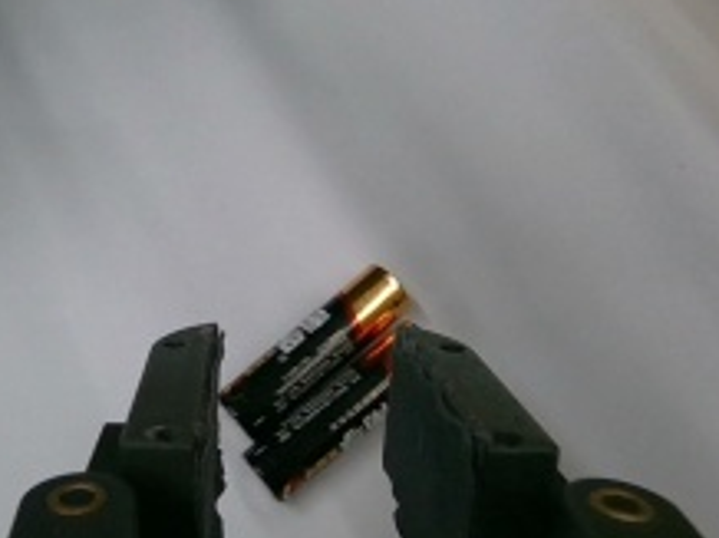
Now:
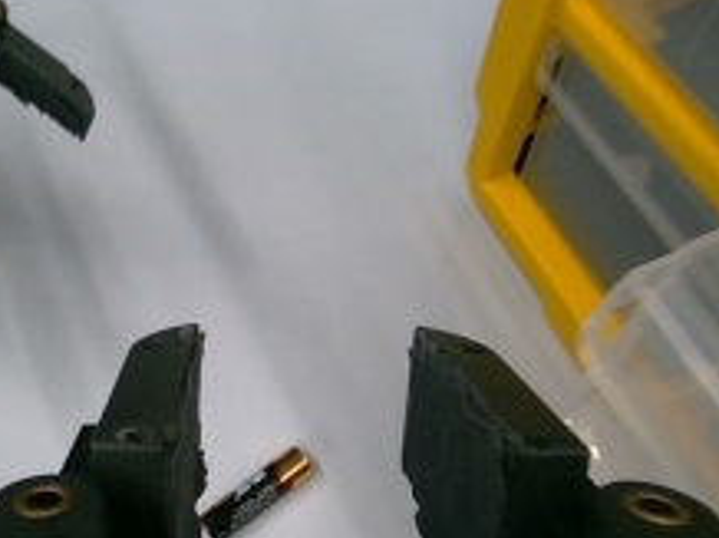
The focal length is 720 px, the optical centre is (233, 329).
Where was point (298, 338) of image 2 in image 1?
[360, 103]
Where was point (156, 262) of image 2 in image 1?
[122, 11]
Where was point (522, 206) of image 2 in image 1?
out of view
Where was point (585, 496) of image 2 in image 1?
on the gripper
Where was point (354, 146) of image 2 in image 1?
out of view
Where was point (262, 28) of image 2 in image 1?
out of view
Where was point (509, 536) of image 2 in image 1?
on the gripper
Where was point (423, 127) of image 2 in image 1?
out of view
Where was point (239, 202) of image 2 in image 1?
out of view
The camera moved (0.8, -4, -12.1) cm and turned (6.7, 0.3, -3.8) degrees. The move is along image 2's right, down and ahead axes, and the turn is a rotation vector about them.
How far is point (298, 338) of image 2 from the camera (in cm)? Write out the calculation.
Match in image 1: (360, 103)
Lens distortion: small
Without the rotation = (360, 103) rotated by (-6.7, -0.3, 3.8) degrees = (364, 201)
Parallax in y = 201 − 338 = -137 px
Pixels from centre = 201 − 329 = -128 px
Depth = (focal length × move down − pixels from centre × move ahead) / parallax = (720 × (-4) − (-128) × (-12.1)) / (-137) = (-2880 − 1548.8) / (-137) = -4428.8 / (-137) = 32.3 cm
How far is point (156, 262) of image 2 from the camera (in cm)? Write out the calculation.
Match in image 1: (122, 11)
Lens distortion: small
Without the rotation = (122, 11) rotated by (-6.7, -0.3, 3.8) degrees = (141, 100)
Parallax in y = 100 − 262 = -162 px
Pixels from centre = 100 − 329 = -229 px
Depth = (focal length × move down − pixels from centre × move ahead) / parallax = (720 × (-4) − (-229) × (-12.1)) / (-162) = (-2880 − 2770.9) / (-162) = -5650.9 / (-162) = 34.9 cm
